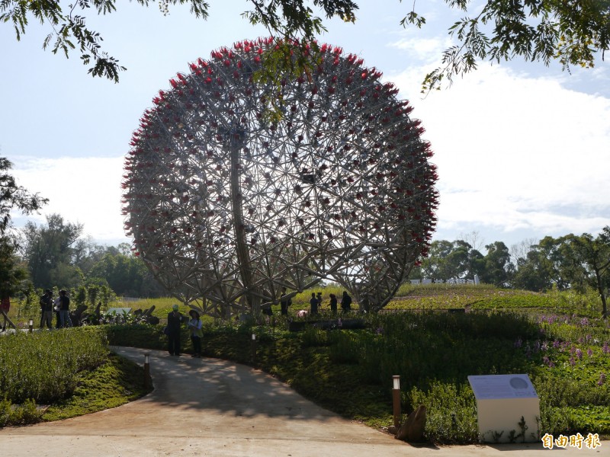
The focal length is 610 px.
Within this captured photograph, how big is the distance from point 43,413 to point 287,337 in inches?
334

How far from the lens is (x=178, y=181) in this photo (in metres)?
21.7

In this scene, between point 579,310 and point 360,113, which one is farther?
point 579,310

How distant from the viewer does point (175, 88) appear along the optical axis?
2288 cm

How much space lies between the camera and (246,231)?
21016 mm

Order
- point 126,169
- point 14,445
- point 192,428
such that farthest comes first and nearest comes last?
point 126,169 → point 192,428 → point 14,445

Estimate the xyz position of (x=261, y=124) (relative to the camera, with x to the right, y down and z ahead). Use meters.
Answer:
(-1.50, -3.57, 20.98)

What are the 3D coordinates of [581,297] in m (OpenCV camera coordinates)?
(14.51, 3.62, 32.16)

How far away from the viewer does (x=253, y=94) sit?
2133 cm

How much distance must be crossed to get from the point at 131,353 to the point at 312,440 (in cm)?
1122

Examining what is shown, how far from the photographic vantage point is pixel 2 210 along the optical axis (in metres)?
28.4

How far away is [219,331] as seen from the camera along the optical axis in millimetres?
20312

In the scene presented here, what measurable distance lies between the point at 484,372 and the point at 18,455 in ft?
29.6

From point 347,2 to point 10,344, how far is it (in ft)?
36.9

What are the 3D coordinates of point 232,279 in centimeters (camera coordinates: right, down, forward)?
(-261, 186, 2219)

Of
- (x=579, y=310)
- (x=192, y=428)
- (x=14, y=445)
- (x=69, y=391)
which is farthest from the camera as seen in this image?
(x=579, y=310)

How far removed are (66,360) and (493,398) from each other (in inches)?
347

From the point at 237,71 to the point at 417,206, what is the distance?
28.0ft

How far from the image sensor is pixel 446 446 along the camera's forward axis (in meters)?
8.84

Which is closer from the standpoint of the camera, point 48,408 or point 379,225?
point 48,408

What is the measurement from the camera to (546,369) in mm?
13031

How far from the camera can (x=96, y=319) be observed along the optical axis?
1069 inches

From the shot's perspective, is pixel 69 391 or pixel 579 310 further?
pixel 579 310
